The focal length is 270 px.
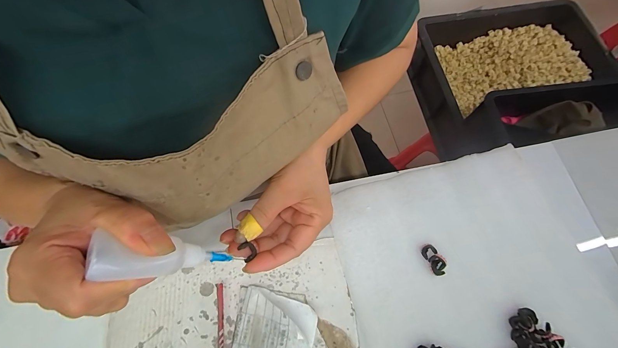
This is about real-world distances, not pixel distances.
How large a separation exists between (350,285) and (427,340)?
86 millimetres

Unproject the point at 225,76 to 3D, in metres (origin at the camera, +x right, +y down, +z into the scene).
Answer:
(-0.056, -0.065, 0.182)

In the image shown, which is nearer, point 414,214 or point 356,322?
point 356,322

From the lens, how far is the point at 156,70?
0.549 feet

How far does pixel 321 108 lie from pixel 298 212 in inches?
3.61

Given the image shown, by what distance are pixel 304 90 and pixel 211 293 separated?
0.711ft

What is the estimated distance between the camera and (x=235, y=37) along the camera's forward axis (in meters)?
0.172

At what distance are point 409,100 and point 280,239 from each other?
2.032 feet

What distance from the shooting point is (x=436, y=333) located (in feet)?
0.869

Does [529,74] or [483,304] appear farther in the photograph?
[529,74]

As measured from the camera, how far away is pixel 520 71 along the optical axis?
68.6cm

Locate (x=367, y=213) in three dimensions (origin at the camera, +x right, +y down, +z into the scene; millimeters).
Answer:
(64, 44, 301)

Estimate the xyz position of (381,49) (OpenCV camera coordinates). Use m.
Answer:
(0.076, -0.130, 0.284)

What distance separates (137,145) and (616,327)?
1.562 ft

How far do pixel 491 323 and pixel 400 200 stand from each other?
14.6 centimetres

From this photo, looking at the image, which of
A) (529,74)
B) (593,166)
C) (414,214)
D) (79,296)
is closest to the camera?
(79,296)

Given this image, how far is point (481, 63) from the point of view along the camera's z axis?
2.338ft

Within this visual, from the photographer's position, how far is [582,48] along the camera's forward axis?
0.657 m

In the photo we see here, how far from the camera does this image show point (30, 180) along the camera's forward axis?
8.58 inches

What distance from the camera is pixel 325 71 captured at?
20.0 cm

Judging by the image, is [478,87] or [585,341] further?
[478,87]

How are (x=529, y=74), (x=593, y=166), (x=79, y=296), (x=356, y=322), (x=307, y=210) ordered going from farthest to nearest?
(x=529, y=74) > (x=593, y=166) > (x=356, y=322) > (x=307, y=210) > (x=79, y=296)

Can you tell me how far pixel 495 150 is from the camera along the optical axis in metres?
0.332
